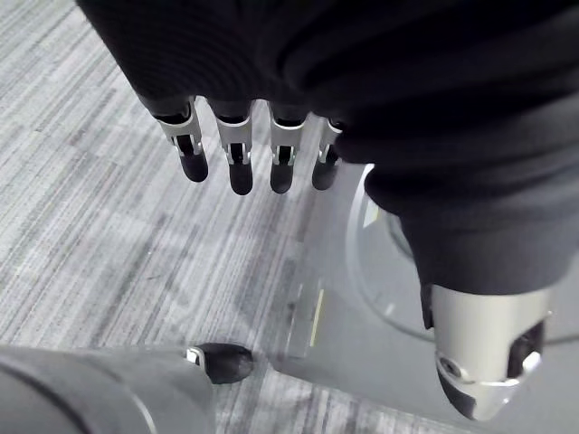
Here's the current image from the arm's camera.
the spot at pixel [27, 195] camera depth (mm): 529
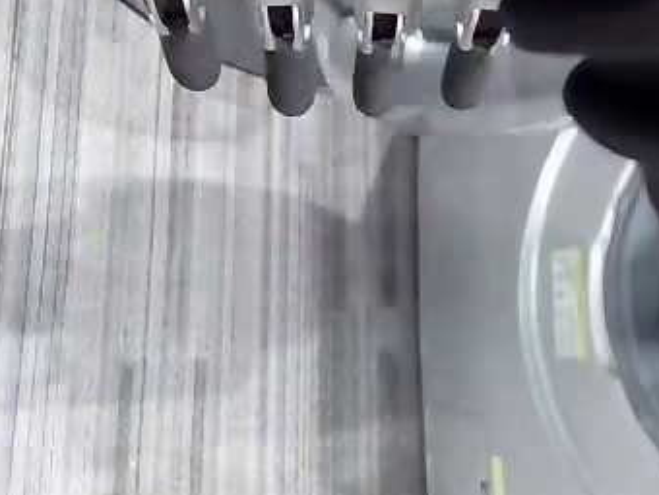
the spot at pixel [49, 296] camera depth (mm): 569
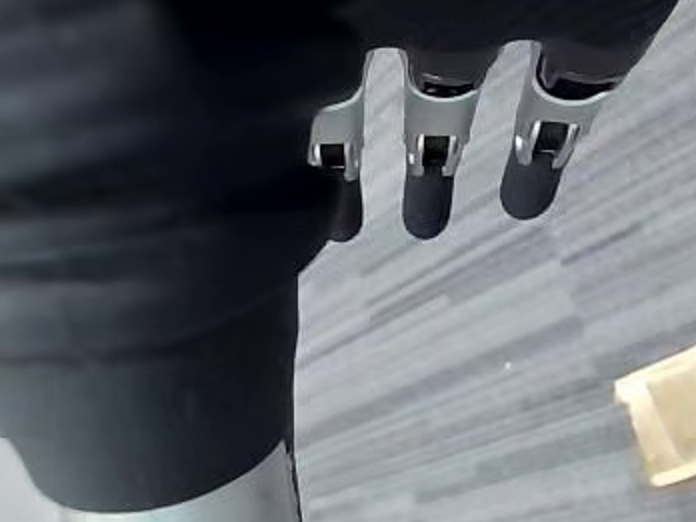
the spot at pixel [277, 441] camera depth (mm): 73
